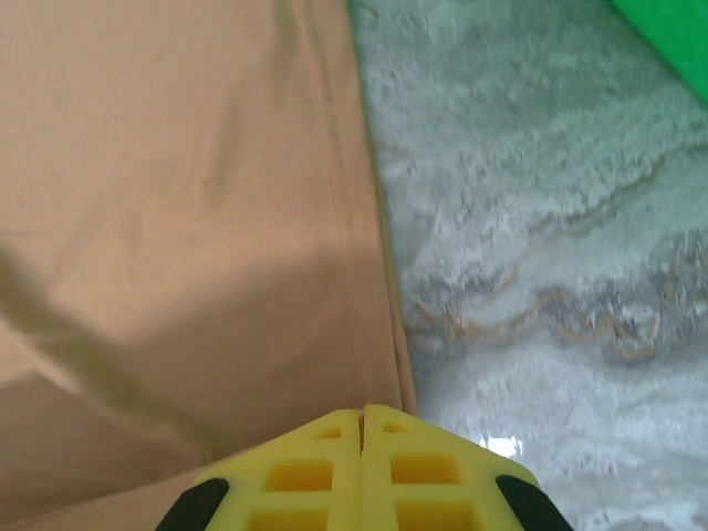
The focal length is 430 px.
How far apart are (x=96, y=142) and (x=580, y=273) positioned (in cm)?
18.9

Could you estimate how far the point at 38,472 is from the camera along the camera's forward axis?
6.98 inches

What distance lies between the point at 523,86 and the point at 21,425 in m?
0.237

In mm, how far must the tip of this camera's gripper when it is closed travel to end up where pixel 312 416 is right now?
83

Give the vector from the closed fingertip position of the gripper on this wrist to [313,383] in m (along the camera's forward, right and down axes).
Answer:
(0.076, -0.017, 0.011)

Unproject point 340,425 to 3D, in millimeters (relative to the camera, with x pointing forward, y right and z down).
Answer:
(82, -3, 30)

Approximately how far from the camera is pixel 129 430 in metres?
0.174

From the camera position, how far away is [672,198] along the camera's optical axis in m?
0.154

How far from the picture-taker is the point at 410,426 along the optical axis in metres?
0.080

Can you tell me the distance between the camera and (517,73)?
0.499 feet

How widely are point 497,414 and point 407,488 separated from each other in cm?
12.0

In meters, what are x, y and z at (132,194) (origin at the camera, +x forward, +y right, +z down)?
(0.165, -0.086, -0.028)

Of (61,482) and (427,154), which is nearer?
(427,154)

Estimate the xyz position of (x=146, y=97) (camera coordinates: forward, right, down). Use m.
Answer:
(0.160, -0.078, -0.063)

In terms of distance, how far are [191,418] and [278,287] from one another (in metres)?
0.065

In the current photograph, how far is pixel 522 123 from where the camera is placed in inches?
6.07

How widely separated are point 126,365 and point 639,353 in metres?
0.200

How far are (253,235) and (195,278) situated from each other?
0.095 feet

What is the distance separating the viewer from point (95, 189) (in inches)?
6.51

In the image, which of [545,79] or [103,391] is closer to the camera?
[545,79]

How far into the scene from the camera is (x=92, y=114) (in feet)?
0.531

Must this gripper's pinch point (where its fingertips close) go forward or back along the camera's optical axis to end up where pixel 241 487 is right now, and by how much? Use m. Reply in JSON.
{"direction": "back", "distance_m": 0.031}

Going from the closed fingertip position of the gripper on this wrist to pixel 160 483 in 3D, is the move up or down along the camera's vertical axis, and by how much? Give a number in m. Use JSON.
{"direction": "down", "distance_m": 0.054}

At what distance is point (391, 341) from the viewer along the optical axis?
0.165 m
